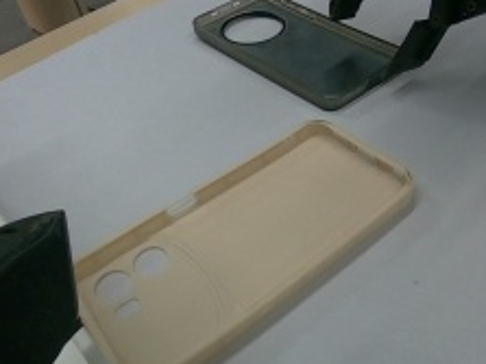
What's the as-the-crow-flies distance from the grey case at pixel 299,46 to the beige case at pixel 240,247? Tell me briefly. They're about 19.1 cm apart.
Please give distance of pixel 207,151 from pixel 371,353. Tell me briefly. Around 15.8 cm, point to point.
Say which is nearer to the lens: the beige case at pixel 240,247 or the grey case at pixel 299,46. Tell me briefly. The beige case is in front.
What depth would a depth sensor at the camera report for pixel 71,25? Tell me briefly. It's 51.5 cm away.
How far back from the lens is pixel 371,353? Tell me briefly. I'd estimate 18.8 cm.
Which sits further from the lens, pixel 207,151 or pixel 260,31? Tell me briefly. Pixel 260,31 is further away.
From this vantage point, how far off is pixel 321,18? Tell me briefly. Close to 39.1 cm.
For this image, determine the depth of pixel 228,3. Tell me briefly. That's 43.9 cm.
